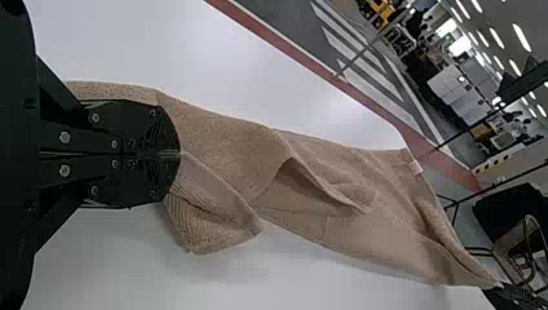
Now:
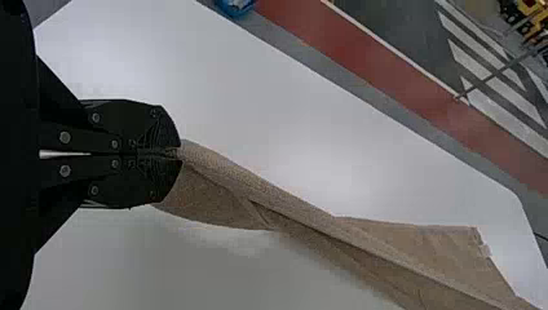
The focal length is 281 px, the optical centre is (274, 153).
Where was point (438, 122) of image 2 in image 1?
hidden
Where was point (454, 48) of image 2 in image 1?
[328, 34]
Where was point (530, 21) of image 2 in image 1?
[380, 16]
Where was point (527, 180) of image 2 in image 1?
hidden
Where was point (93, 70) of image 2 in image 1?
out of view
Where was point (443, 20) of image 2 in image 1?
[317, 10]
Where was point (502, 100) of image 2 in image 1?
[371, 79]
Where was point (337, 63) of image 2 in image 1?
hidden
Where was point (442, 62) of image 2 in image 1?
[321, 47]
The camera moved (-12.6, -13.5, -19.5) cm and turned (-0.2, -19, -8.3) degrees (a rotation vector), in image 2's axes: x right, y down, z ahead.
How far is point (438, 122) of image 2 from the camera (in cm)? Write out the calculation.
Match in image 1: hidden, so can't triangulate
Depth by eye ≈ 275.5 cm
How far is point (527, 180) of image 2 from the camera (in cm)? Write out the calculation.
Match in image 1: hidden, so can't triangulate
Depth by eye ≈ 315.3 cm
